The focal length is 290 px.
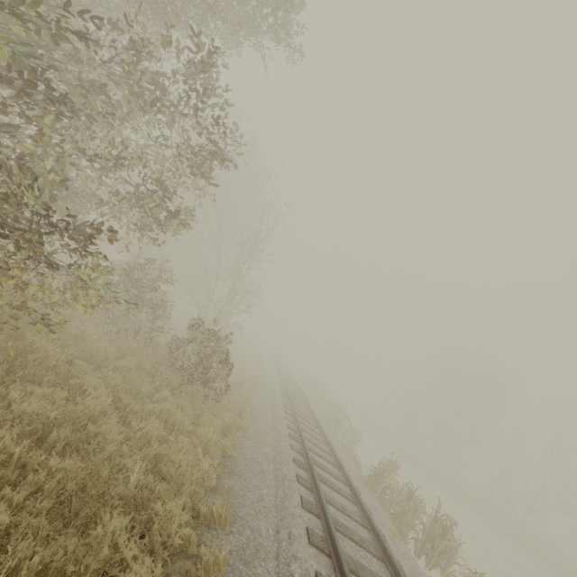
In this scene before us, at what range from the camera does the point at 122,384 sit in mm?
6785

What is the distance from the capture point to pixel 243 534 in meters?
4.40

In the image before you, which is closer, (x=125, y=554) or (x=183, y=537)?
(x=125, y=554)

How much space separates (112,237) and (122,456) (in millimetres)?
3710

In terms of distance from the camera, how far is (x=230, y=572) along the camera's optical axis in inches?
143

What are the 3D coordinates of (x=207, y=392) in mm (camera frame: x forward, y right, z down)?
(9008, -2519, 3251)

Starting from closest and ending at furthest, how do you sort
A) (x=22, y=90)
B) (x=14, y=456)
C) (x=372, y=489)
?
(x=14, y=456), (x=22, y=90), (x=372, y=489)

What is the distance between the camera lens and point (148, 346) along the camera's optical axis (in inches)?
445

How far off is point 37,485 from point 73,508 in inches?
23.1

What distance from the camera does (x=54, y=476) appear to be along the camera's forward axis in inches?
145

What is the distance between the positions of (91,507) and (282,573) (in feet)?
9.05

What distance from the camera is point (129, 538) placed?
3889 mm

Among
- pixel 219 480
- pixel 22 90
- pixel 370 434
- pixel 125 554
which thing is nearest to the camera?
pixel 125 554

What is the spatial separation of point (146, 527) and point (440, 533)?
31.0 feet

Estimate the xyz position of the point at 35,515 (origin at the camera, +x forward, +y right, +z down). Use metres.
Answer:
(3.29, -2.89, 2.59)

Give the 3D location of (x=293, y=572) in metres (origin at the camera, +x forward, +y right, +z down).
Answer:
(4.15, 0.07, 4.08)

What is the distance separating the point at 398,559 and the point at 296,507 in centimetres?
291

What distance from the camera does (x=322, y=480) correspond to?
785 cm

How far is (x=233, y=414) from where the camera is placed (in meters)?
9.05

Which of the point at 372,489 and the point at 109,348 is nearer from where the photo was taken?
the point at 109,348

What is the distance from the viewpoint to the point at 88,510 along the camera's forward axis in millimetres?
3414

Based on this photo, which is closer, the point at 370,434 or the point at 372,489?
the point at 372,489

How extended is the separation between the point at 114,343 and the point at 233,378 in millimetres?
7551
